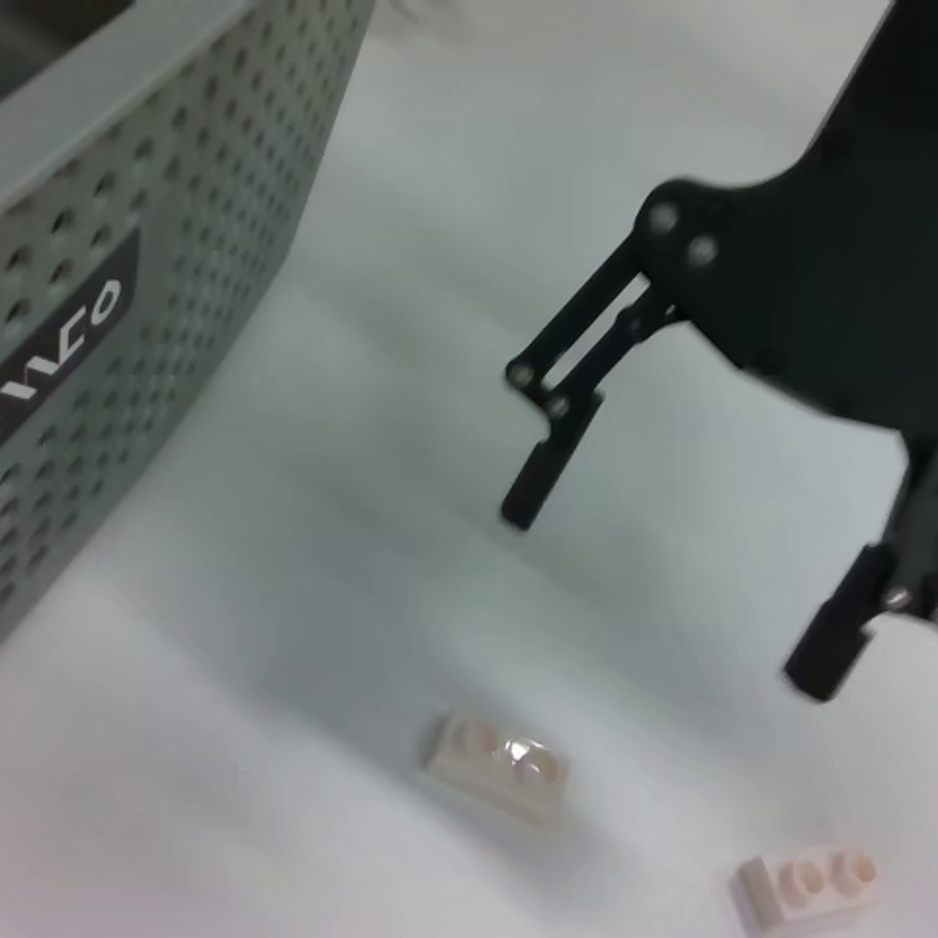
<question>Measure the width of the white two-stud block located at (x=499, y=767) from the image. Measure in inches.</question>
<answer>roughly 0.7 in</answer>
